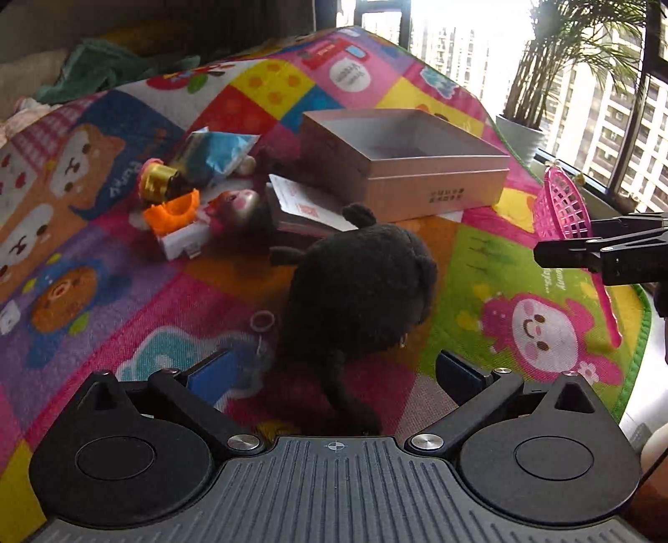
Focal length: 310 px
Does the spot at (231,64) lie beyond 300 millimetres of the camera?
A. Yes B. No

A

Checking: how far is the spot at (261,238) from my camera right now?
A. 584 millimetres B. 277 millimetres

B

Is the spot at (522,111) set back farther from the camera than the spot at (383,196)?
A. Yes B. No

A

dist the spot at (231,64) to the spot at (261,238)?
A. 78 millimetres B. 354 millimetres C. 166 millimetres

B

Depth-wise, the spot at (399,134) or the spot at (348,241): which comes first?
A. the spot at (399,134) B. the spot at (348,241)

B

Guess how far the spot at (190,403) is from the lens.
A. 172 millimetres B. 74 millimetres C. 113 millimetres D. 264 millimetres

B

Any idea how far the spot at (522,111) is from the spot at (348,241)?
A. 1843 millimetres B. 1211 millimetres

A

